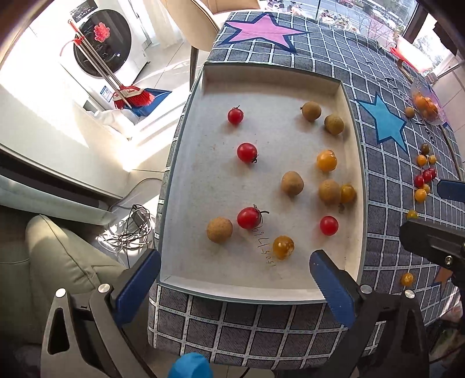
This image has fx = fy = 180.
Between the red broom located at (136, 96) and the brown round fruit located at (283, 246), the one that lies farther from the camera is the red broom.
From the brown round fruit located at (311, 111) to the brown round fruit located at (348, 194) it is 4 inches.
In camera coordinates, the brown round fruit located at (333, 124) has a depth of 8 inches.
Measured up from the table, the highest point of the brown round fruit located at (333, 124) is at 1 inch.
